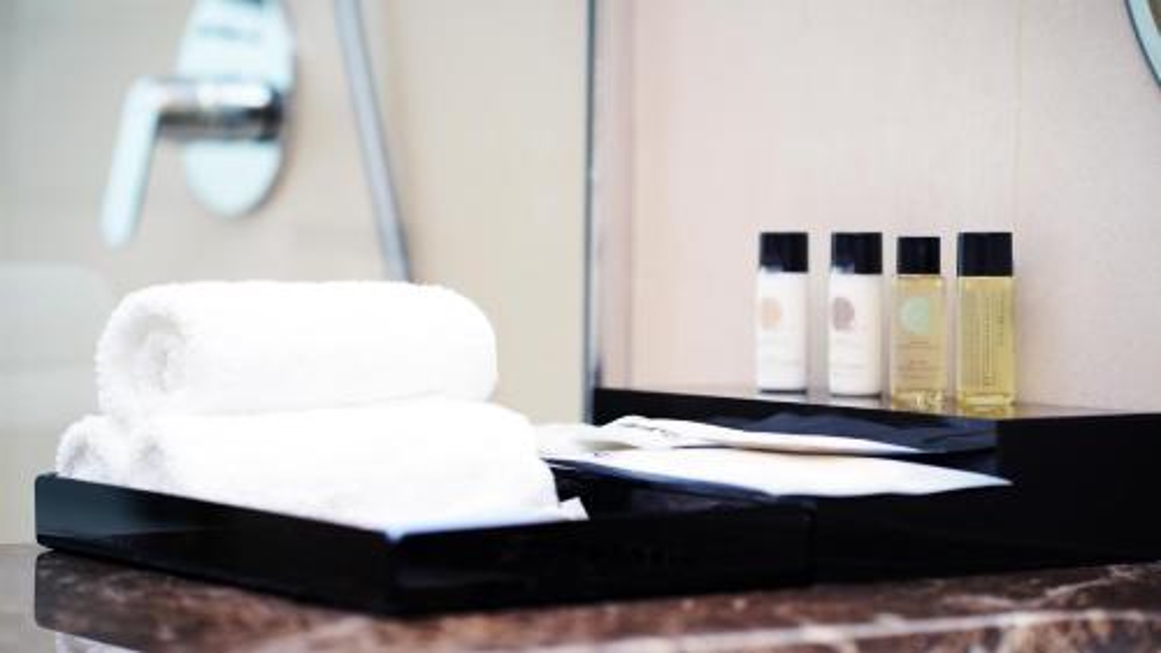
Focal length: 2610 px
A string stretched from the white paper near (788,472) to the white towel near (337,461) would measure 0.24 m.
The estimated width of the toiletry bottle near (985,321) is 0.03 m.
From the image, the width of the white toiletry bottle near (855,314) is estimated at 0.03 m.
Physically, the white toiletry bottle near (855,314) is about 0.10 m in length.
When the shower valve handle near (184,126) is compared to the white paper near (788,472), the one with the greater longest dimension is the white paper.
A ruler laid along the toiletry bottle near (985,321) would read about 0.11 m.
